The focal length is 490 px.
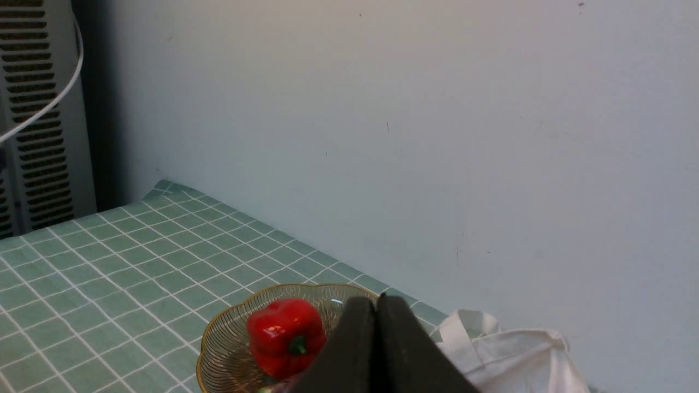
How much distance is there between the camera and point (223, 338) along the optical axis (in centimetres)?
47.1

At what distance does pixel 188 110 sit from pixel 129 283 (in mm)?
366

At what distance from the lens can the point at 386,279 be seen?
705 mm

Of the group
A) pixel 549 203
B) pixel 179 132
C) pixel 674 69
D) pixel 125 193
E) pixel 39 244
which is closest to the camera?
pixel 674 69

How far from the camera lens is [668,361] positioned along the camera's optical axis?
515mm

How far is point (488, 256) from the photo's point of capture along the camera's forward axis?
603 millimetres

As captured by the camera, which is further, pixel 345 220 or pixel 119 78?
pixel 119 78

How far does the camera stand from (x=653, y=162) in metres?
0.47

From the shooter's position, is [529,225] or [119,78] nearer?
[529,225]

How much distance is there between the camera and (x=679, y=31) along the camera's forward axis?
1.385 feet

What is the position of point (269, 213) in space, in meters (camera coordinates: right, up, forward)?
(-0.131, -0.019, 0.812)

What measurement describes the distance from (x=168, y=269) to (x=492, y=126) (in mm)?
438

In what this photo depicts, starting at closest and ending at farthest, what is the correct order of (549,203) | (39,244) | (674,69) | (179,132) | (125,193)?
(674,69)
(549,203)
(39,244)
(179,132)
(125,193)

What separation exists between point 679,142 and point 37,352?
63.1cm

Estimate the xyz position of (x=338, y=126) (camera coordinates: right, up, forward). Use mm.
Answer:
(-14, 102, 673)

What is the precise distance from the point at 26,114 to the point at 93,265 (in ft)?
1.25

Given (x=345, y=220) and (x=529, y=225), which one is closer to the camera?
(x=529, y=225)

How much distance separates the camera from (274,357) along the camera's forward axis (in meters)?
0.43

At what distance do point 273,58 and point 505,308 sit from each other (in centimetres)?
46.0

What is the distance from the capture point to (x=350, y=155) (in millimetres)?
675

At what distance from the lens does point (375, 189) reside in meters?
0.67

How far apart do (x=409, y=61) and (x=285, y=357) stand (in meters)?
0.36

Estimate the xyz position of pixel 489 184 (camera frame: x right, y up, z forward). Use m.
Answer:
(0.161, 0.019, 0.570)
